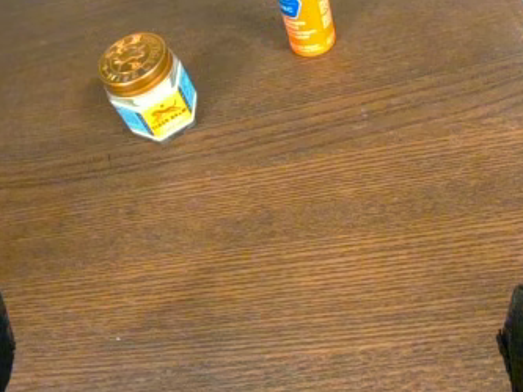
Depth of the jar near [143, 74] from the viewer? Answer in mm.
261 mm
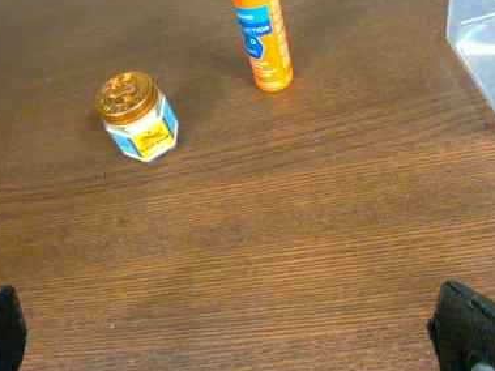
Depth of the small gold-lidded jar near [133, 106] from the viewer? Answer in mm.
261 mm
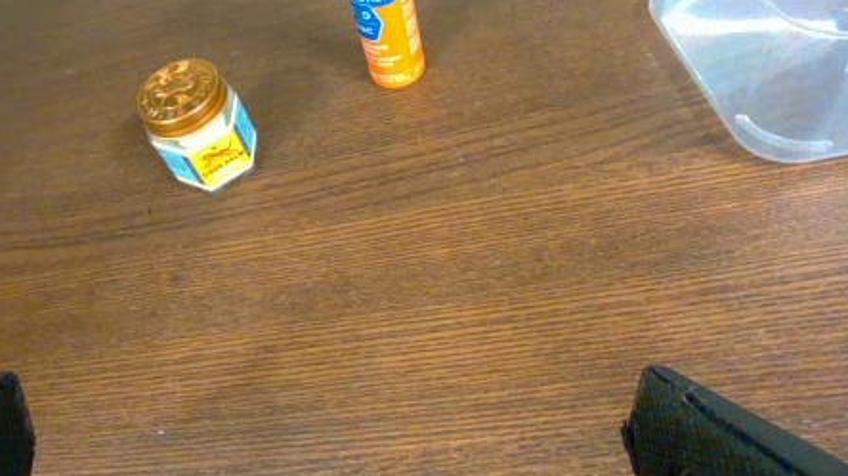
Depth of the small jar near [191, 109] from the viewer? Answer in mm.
261 mm
